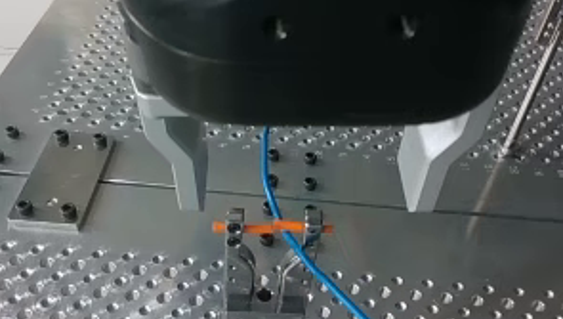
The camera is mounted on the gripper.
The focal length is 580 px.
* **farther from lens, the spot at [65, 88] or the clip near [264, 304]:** spot at [65, 88]
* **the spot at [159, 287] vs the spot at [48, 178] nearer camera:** spot at [159, 287]
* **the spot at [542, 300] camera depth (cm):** 38.5
